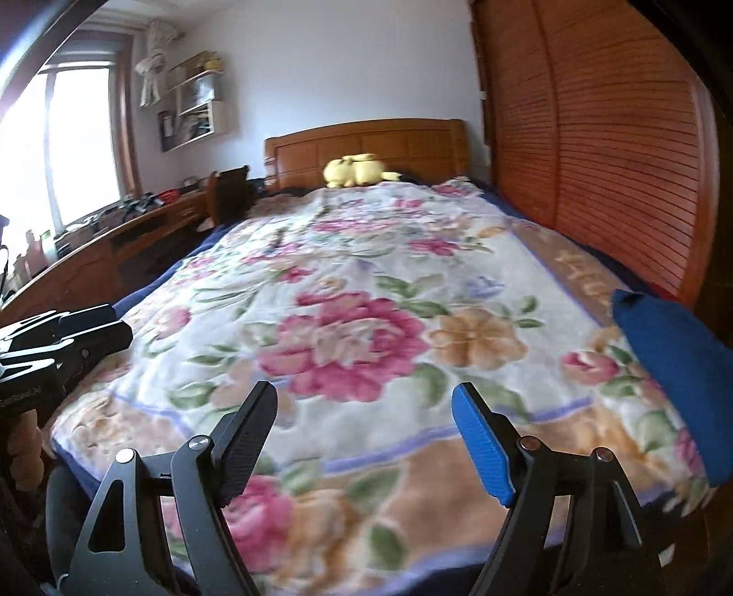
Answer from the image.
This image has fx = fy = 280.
Please tell me the depth of the point at (183,294) as seen from the camera. Answer in a sentence.
Answer:
That's 15.8 in.
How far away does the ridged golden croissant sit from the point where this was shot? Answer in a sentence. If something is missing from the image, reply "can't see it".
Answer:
can't see it
Which is nearer in depth, the point at (279,99) or the point at (259,371)? Answer in a sentence.
Answer:
That would be the point at (259,371).
At which pixel can you see a chair, and how far away, in inches? If something is missing from the image, reply "can't see it".
Answer:
(229,188), 39.1 in
